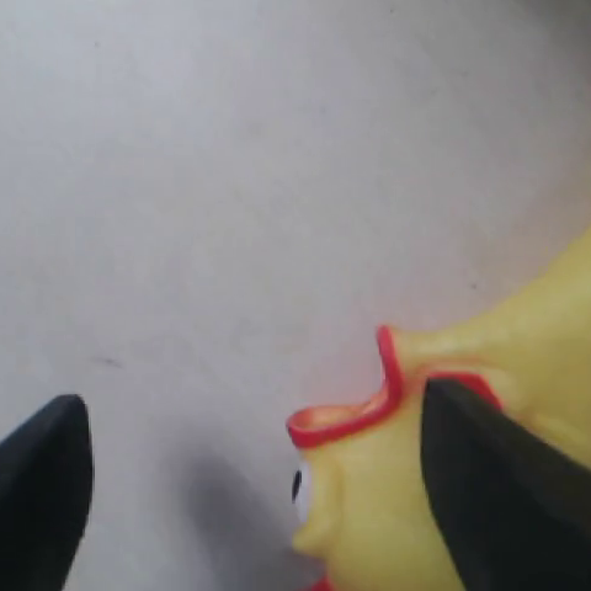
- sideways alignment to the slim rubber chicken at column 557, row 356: 2.2 inches right.
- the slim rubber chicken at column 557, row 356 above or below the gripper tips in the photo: Above.
